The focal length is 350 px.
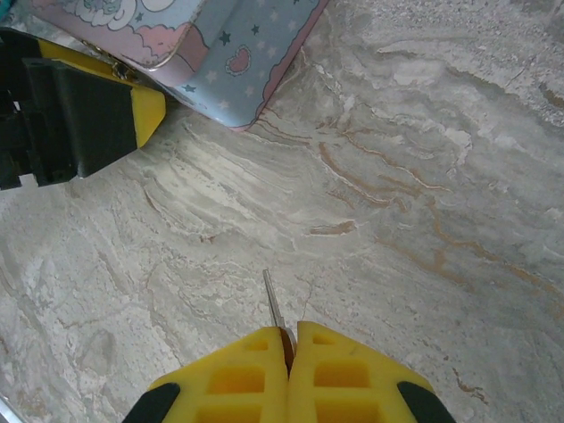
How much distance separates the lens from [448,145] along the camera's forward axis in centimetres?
16.5

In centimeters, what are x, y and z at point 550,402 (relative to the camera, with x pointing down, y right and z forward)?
(7.1, 9.9, 12.7)

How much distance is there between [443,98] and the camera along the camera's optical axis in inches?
6.72

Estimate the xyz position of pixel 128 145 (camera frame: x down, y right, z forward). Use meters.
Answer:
(-0.039, -0.091, 0.207)

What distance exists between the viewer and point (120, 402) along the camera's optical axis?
217mm

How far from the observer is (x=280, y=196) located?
0.200m

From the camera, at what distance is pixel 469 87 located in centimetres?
16.6

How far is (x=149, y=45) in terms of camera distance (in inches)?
6.14

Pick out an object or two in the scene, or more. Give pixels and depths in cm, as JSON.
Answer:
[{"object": "tin", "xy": [238, 61], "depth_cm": 18.3}, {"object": "thin key", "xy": [273, 299], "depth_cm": 18.5}]

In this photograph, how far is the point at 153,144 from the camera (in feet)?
0.852

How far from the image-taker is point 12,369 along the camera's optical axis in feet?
0.898

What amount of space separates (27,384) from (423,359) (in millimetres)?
285

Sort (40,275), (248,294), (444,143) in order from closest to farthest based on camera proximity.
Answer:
(444,143), (248,294), (40,275)

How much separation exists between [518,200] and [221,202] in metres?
0.156

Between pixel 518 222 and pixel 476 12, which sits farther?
pixel 476 12

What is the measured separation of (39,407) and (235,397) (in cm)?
27.5

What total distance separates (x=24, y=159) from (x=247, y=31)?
0.140 meters

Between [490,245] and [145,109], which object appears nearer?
[490,245]
